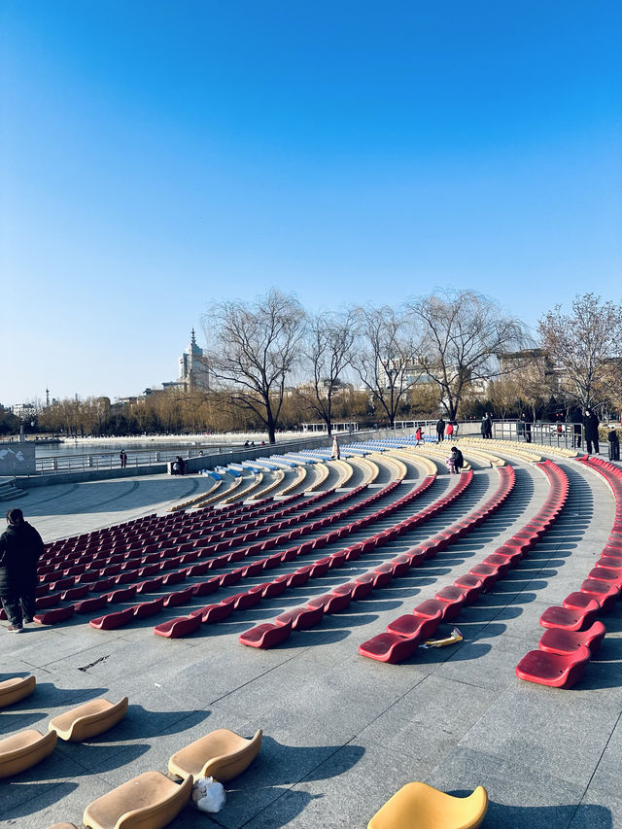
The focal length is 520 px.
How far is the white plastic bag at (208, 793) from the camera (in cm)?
399.0
